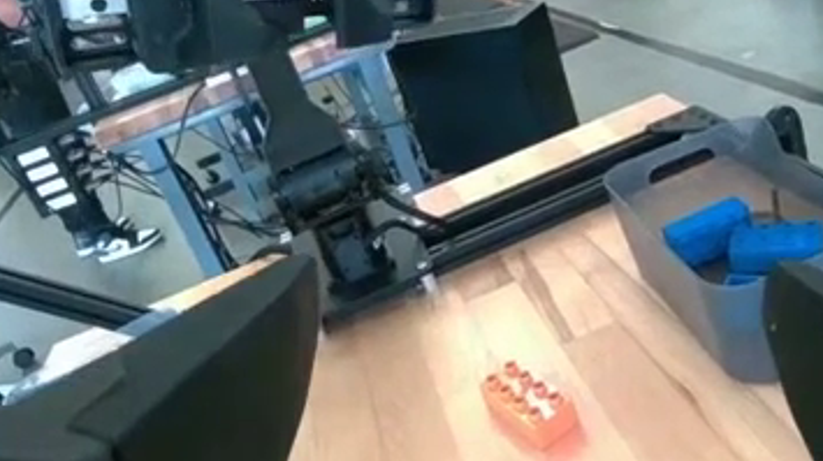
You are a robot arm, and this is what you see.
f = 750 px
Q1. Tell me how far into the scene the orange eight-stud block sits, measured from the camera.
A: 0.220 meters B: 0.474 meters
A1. B: 0.474 meters

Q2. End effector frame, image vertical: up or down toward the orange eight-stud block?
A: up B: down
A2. B: down

